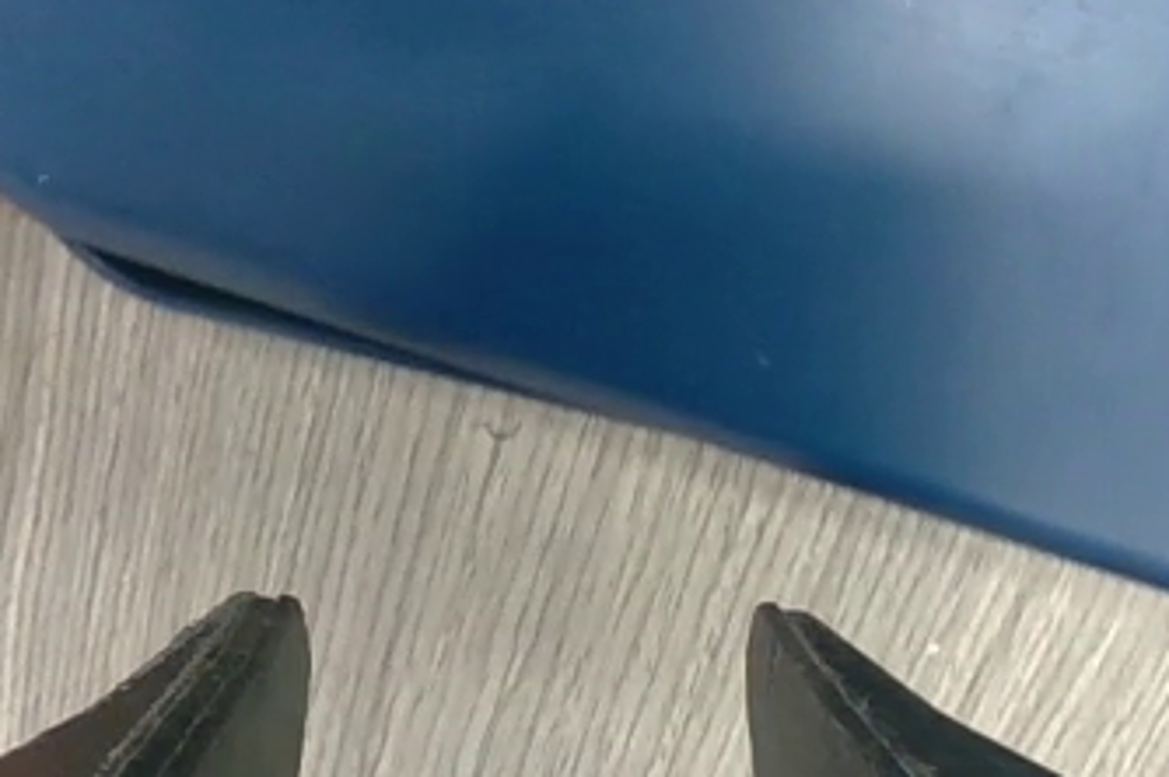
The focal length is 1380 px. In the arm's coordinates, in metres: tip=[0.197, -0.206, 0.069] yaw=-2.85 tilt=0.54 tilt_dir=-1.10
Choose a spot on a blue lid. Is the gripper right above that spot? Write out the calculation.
Blue lid: pixel (1051, 78)
Going straight down, the gripper lands at: (569, 454)
Error right in the picture: about 0.045 m
Error up in the picture: about 0.060 m
Picture right, in the arm's axes = (cos(yaw), sin(yaw)) = (cos(-2.85), sin(-2.85)) = (-0.958, -0.287)
Picture up, in the arm's axes = (-sin(yaw), cos(yaw)) = (0.287, -0.958)
Move = error right * picture right + error up * picture up = 0.045 * (-0.958, -0.287) + 0.060 * (0.287, -0.958) = (-0.026, -0.070) m
Target = tip + move = (0.197, -0.206) + (-0.026, -0.070) = (0.171, -0.276) m
Distance to move = sqrt((-0.026)^2 + (-0.070)^2) = 0.075 m
Lined up (within 0.02 m)? 0.075 >= 0.02, so no
